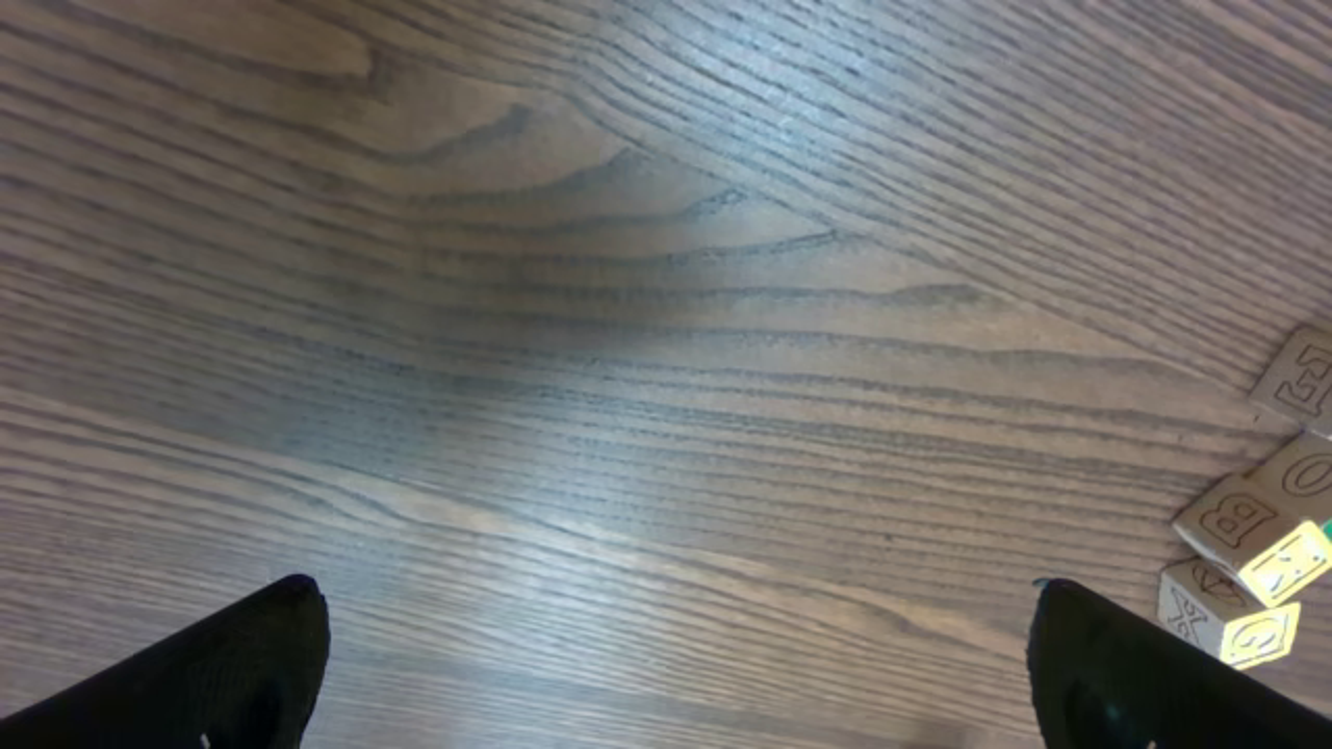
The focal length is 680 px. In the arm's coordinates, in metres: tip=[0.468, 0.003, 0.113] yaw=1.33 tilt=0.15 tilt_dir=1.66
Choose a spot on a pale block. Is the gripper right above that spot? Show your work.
Pale block: pixel (1293, 388)
Going straight down, the gripper lands at: (609, 332)
Error right in the picture ~ 0.231 m
Error up in the picture ~ -0.024 m
Picture right, in the arm's axes = (cos(yaw), sin(yaw)) = (cos(1.33), sin(1.33)) = (0.238, 0.971)
Picture up, in the arm's axes = (-sin(yaw), cos(yaw)) = (-0.971, 0.238)
Move = error right * picture right + error up * picture up = 0.231 * (0.238, 0.971) + (-0.024) * (-0.971, 0.238) = (0.078, 0.219) m
Target = tip + move = (0.468, 0.003) + (0.078, 0.219) = (0.546, 0.222) m
Distance to move = sqrt(0.078**2 + 0.219**2) = 0.232 m
Lined up (within 0.02 m)? 0.232 >= 0.02, so no
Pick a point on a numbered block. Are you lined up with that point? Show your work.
Numbered block: pixel (1210, 612)
Going straight down, the gripper lands at: (609, 332)
Error right in the picture ~ 0.224 m
Error up in the picture ~ -0.113 m
Picture right, in the arm's axes = (cos(yaw), sin(yaw)) = (cos(1.33), sin(1.33)) = (0.238, 0.971)
Picture up, in the arm's axes = (-sin(yaw), cos(yaw)) = (-0.971, 0.238)
Move = error right * picture right + error up * picture up = 0.224 * (0.238, 0.971) + (-0.113) * (-0.971, 0.238) = (0.163, 0.191) m
Target = tip + move = (0.468, 0.003) + (0.163, 0.191) = (0.631, 0.194) m
Distance to move = sqrt(0.163**2 + 0.191**2) = 0.251 m
Lined up (within 0.02 m)? 0.251 >= 0.02, so no
